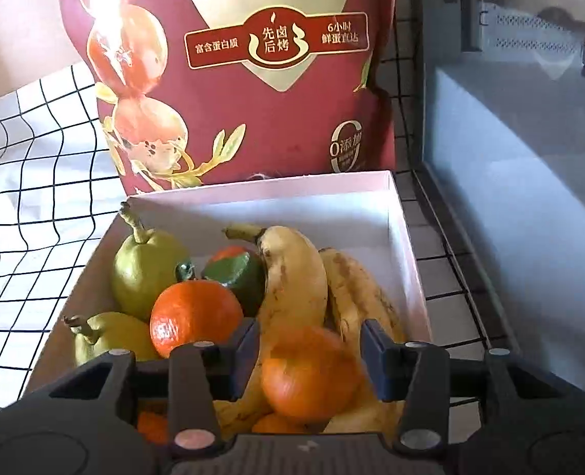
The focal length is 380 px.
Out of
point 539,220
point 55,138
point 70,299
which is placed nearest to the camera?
point 539,220

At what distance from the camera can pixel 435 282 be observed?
9.70 inches

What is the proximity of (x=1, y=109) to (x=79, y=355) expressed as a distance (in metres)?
0.374

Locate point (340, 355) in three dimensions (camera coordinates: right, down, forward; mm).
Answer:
(21, 51, 160)

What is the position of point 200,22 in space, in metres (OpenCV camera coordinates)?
(-0.060, -0.137, 0.211)

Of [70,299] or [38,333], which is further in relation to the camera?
[38,333]

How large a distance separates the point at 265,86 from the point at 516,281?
0.188m

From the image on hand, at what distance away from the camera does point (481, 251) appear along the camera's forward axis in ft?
0.690

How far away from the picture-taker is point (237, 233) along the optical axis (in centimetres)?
26.3

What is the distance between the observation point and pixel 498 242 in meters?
0.187

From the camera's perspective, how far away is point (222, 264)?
0.757 feet

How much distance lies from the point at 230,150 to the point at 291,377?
167mm

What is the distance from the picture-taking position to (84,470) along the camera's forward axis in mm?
43

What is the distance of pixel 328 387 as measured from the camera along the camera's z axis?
152 mm

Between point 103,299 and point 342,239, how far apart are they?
168 mm

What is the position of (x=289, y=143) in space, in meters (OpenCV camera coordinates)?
(-0.002, -0.064, 0.255)

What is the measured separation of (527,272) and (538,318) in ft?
0.075

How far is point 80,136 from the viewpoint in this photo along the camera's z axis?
0.377m

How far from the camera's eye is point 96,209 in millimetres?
364

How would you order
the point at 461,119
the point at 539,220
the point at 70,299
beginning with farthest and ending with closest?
the point at 461,119
the point at 70,299
the point at 539,220

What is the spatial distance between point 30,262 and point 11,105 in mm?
191

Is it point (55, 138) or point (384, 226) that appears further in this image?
point (55, 138)
